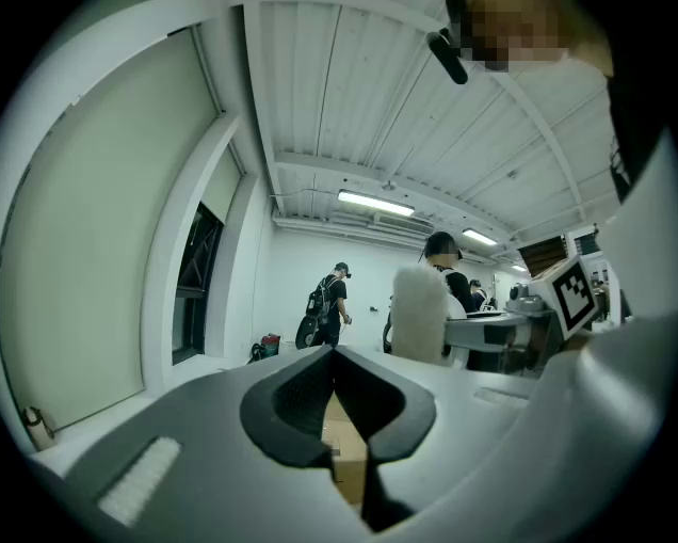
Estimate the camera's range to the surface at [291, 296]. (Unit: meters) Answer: about 3.043 meters
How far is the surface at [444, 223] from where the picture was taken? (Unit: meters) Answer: about 2.996 meters
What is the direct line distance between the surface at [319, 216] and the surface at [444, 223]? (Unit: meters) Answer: about 2.694 meters
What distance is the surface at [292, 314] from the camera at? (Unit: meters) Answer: about 2.984 meters
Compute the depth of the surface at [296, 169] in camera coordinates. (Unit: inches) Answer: about 72.3 inches
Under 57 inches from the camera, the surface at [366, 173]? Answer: no
